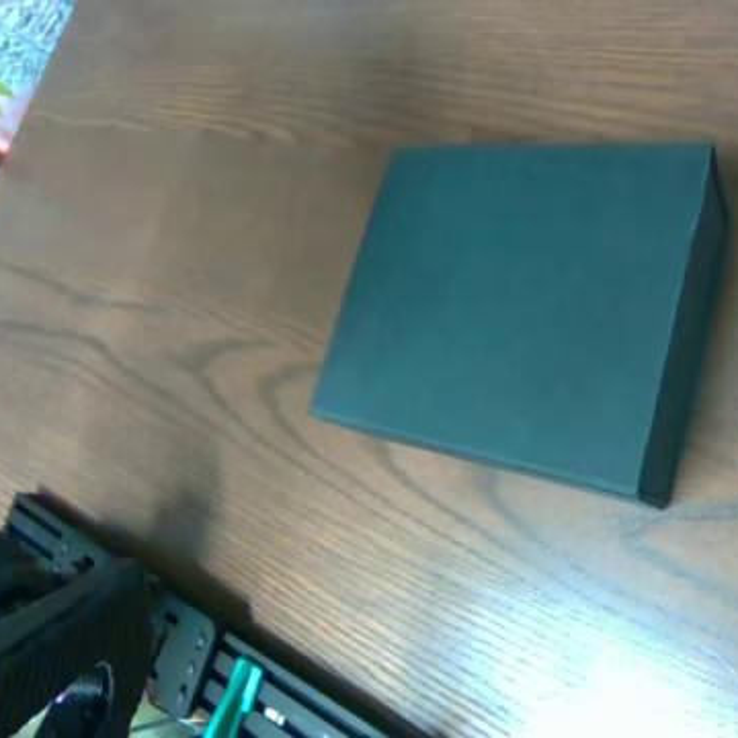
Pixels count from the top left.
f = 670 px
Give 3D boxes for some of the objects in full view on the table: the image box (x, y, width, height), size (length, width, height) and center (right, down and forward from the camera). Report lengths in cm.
1. dark green box: [314, 144, 414, 362]; [20.0, 17.9, 8.4]; [9.4, -3.0, 39.0] cm

